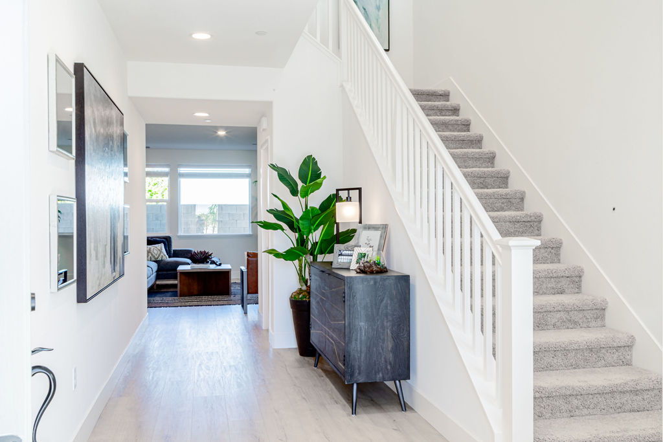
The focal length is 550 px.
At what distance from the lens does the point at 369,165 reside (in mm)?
4500

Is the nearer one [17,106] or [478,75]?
[17,106]

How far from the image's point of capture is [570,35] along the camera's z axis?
3.68 metres

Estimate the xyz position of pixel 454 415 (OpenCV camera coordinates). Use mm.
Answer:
(665, 1047, 2947)

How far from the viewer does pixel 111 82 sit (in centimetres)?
407

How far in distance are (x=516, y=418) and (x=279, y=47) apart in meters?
3.40

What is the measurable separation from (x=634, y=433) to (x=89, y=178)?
3019 millimetres

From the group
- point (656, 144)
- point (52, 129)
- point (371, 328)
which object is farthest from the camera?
point (371, 328)

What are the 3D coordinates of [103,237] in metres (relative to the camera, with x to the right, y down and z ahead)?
(-1.37, 0.10, 3.29)

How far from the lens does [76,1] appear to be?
2947 mm

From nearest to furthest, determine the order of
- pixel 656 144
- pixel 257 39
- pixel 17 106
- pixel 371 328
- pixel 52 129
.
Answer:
1. pixel 17 106
2. pixel 52 129
3. pixel 656 144
4. pixel 371 328
5. pixel 257 39

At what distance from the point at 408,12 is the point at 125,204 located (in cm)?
443

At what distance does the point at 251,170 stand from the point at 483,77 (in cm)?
749

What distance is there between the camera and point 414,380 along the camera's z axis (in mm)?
3525

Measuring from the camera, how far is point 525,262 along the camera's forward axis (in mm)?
2375

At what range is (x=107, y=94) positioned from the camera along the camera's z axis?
3705 mm

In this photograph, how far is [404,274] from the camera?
3.51m

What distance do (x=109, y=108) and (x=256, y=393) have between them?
7.24ft

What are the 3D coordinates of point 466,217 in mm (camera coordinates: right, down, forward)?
(708, -17, 2869)

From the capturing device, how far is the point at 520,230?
3.99 meters

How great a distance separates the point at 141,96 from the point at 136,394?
2641 mm

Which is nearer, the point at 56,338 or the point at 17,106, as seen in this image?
the point at 17,106

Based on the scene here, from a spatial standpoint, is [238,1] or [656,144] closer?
[656,144]
